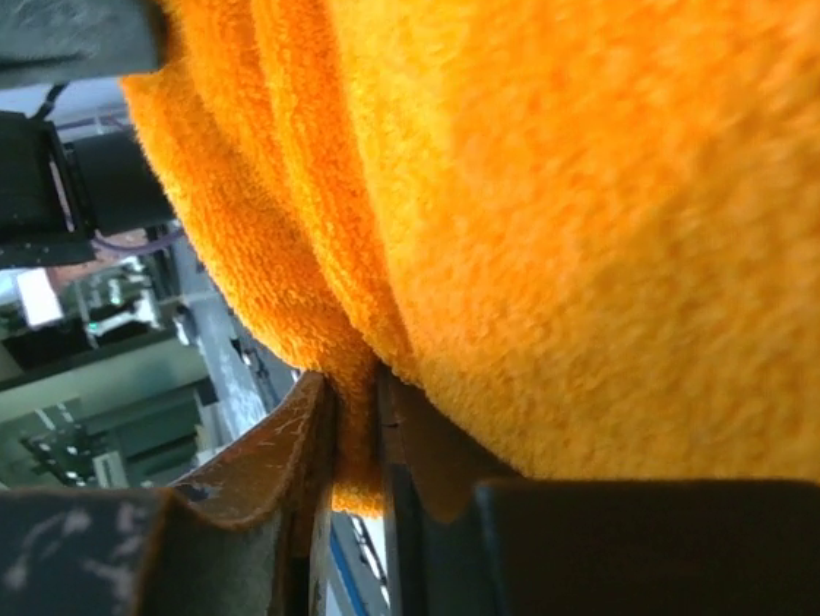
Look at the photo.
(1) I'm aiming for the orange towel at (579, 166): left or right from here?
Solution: For the orange towel at (579, 166), it's right.
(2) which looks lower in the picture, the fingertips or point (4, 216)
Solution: In the picture, the fingertips appear lower than point (4, 216).
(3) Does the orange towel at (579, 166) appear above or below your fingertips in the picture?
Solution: In the picture, the orange towel at (579, 166) is above the fingertips.
